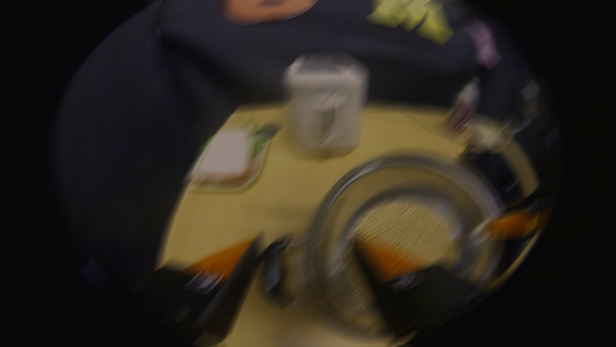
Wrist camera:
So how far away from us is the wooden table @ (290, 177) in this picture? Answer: about 26.7 centimetres
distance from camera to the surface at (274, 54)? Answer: about 36.5 centimetres
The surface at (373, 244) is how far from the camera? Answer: about 12.4 centimetres
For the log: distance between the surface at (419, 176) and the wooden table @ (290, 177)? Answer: about 18.9 centimetres
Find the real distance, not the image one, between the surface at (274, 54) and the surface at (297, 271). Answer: about 54.9 centimetres
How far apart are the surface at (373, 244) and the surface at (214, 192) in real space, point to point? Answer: about 24.4 centimetres
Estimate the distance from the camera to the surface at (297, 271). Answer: about 16.8 centimetres
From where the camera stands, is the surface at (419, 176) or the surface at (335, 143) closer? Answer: the surface at (419, 176)
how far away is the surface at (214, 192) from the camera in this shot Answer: about 24.8 centimetres
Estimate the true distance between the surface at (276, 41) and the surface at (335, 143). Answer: about 38.6 centimetres
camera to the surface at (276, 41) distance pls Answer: about 32.8 centimetres
